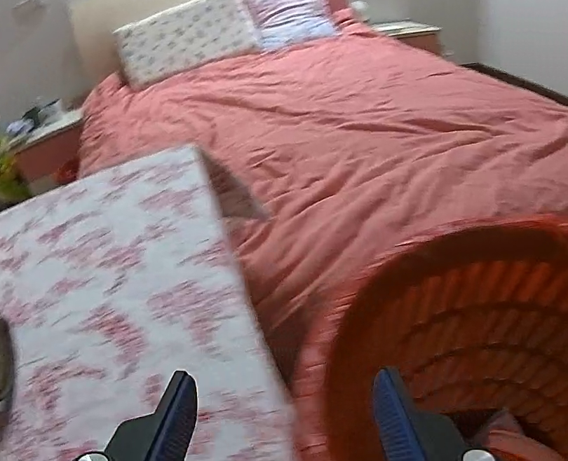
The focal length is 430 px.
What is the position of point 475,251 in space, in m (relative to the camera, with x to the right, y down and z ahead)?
(0.145, 0.014, 0.307)

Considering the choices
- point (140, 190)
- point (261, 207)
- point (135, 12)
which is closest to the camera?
point (140, 190)

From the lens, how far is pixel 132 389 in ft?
0.718

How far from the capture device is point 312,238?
2.373ft

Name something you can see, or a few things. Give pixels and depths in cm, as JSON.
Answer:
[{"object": "orange woven plastic basket", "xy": [555, 320], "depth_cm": 30.3}]

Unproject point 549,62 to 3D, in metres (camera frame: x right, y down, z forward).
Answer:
(1.675, -1.121, 2.243)

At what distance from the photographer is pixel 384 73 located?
1495mm

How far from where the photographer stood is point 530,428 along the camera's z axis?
1.186ft

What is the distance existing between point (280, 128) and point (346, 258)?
2.035 ft

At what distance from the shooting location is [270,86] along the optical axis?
1583 mm

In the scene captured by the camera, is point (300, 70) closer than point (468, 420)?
No

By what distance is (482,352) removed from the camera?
13.86 inches

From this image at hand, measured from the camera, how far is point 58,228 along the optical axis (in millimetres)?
393

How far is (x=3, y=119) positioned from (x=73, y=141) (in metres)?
0.599

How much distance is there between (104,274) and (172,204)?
100 millimetres

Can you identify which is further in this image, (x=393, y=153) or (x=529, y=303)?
(x=393, y=153)

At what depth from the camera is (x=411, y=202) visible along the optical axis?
0.769 metres

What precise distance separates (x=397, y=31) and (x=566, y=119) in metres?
1.519
